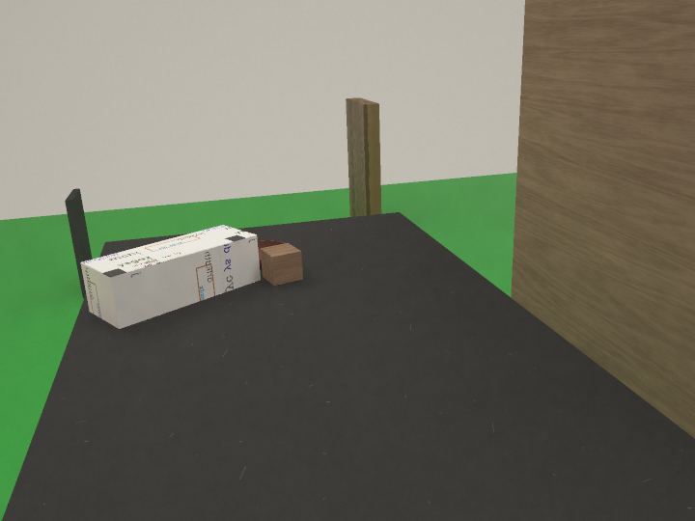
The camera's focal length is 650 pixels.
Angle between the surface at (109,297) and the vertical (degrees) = 1
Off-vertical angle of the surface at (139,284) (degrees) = 0
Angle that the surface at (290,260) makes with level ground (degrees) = 90
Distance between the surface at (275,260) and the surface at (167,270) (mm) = 140
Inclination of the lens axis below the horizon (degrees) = 19
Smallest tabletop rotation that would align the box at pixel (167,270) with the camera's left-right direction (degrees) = 45
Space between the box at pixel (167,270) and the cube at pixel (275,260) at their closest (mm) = 7
